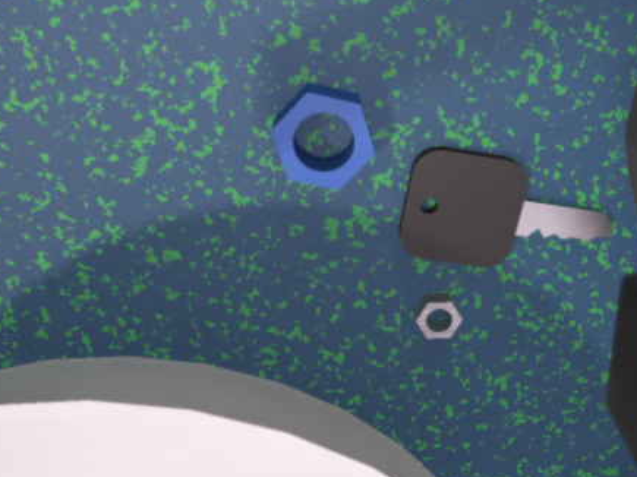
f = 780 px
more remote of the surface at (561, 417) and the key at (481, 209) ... the surface at (561, 417)
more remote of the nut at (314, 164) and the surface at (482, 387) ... the surface at (482, 387)
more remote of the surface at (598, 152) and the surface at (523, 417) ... the surface at (523, 417)
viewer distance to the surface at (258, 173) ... 17.5 centimetres
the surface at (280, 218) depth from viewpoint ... 17.9 centimetres
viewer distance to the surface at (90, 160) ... 17.4 centimetres
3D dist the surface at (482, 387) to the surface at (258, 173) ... 7.9 centimetres
